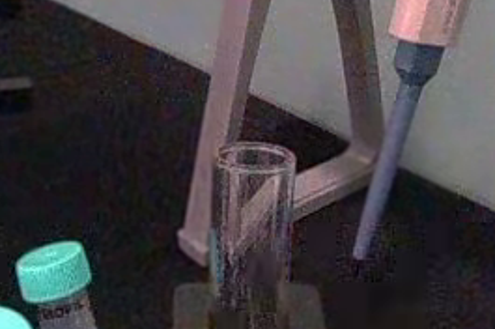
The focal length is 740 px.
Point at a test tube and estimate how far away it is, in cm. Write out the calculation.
Position in the image: (256, 174)
Edge pixels: (214, 298), (287, 300)
Size in pixels = √((287 − 214)² + (300 − 298)²) = 73 px
True size ≈ 1.4 cm
Distance from the camera = focal length × true size ÷ size in pixels = 740 × 1.4 ÷ 73 = 14.2 cm
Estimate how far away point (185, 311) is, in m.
0.147
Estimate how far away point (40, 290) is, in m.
0.223
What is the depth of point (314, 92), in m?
0.573
